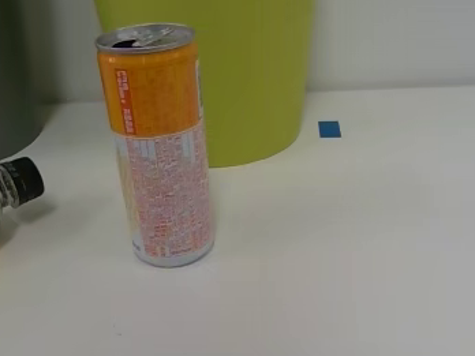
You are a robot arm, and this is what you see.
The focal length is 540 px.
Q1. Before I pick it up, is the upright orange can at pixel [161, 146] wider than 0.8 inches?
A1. yep

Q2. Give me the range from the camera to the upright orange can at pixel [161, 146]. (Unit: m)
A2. approx. 0.283 meters

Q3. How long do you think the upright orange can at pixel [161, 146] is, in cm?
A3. approx. 13.8 centimeters

